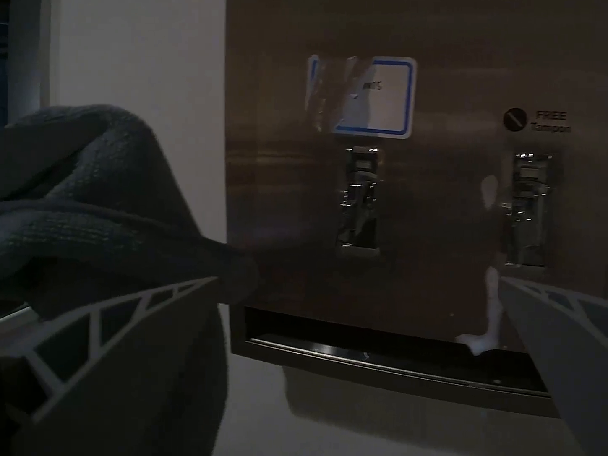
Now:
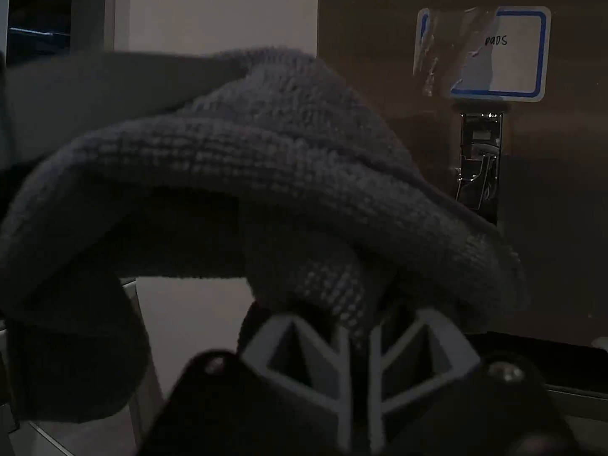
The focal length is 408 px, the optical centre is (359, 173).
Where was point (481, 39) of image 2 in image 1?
[360, 84]
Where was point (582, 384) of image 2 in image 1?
[451, 373]
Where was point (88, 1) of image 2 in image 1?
out of view
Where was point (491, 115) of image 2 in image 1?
[371, 148]
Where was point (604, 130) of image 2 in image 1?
[459, 163]
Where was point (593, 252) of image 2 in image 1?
[453, 263]
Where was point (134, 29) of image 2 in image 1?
[65, 50]
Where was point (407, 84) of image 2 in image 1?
[301, 120]
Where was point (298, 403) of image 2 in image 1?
on the gripper
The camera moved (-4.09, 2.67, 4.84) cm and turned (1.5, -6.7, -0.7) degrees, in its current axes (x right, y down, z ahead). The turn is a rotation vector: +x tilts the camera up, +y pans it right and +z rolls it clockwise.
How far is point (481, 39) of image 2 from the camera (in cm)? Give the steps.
In image 1: (360, 84)
Lens distortion: small
Without the rotation = (360, 84) rotated by (-1.5, 6.7, 0.7) degrees = (409, 95)
Disparity in x = 409 - 481 = -72 px
Pixels from centre = 409 - 359 = 50 px
Depth = (focal length * move right - pixels from centre * move ahead) / disparity = (408 * (-4.09) - 50 * 4.84) / (-72) = (-1668.72 - 242) / (-72) = -1910.72 / (-72) = 26.5 cm
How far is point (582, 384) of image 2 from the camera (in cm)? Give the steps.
In image 1: (451, 373)
Lens distortion: too large to triangulate
Estimated depth ≈ 24.8 cm
